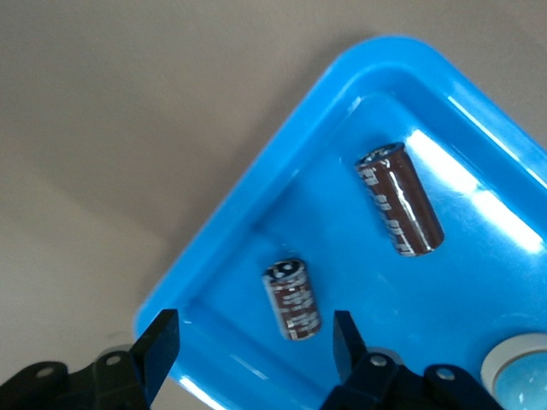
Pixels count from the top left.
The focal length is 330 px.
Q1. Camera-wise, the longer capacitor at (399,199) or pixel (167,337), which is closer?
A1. Pixel (167,337)

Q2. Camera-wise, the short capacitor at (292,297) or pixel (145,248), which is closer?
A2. The short capacitor at (292,297)

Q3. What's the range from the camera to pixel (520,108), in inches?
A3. Approx. 7.3 inches

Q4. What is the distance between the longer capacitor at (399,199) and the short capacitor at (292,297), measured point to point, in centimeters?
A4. Approx. 8.6 centimeters

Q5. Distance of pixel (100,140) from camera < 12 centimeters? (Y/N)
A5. N

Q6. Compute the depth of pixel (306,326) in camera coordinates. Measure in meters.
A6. Approx. 0.210 meters

